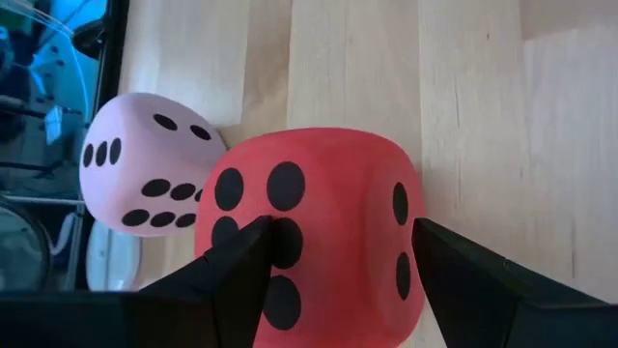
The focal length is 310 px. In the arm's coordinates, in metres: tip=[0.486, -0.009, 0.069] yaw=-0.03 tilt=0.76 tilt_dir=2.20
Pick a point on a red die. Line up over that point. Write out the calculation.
Red die: pixel (319, 193)
Spot straight below the gripper: (340, 232)
Offset right in the picture ≈ 0.002 m
Offset up in the picture ≈ 0.011 m
Picture right, in the arm's axes = (cos(yaw), sin(yaw)) = (cos(-0.03), sin(-0.03)) = (1.000, -0.030)
Picture up, in the arm's axes = (-sin(yaw), cos(yaw)) = (0.030, 1.000)
Move = offset right * picture right + offset up * picture up = 0.002 * (1.000, -0.030) + 0.011 * (0.030, 1.000) = (0.002, 0.011) m
New position = tip + move = (0.486, -0.009) + (0.002, 0.011) = (0.488, 0.002) m
Distance to move = sqrt(0.002^2 + 0.011^2) = 0.011 m
Lined up before moving (within 0.02 m)? 0.011 < 0.02, so yes
